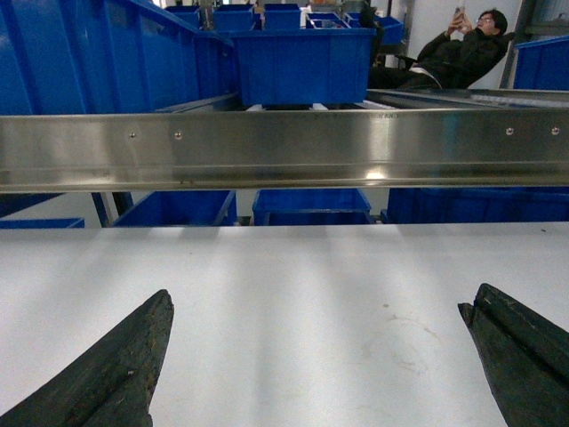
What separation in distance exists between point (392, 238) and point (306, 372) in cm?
25.9

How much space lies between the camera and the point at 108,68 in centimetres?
44.6

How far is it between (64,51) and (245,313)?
0.367m

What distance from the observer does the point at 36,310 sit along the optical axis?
0.403 meters

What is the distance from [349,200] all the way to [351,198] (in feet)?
0.034

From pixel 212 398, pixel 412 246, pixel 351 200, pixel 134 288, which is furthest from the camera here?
pixel 351 200

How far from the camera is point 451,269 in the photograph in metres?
0.461

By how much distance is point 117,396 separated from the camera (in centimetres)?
7.3

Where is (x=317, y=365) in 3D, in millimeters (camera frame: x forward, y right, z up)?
(336, 22, -134)

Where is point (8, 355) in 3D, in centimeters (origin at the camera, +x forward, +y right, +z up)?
(35.0, -27.9, -13.0)

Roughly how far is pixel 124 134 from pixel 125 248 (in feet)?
0.530

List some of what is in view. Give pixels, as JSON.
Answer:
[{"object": "large blue bin", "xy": [302, 62]}]

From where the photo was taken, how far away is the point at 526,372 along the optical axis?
0.270 ft

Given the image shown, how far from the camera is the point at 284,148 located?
17.77 inches

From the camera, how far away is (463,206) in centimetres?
81.9

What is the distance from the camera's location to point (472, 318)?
0.097 m

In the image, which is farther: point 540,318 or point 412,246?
point 412,246

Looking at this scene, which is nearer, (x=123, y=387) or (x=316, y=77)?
(x=123, y=387)
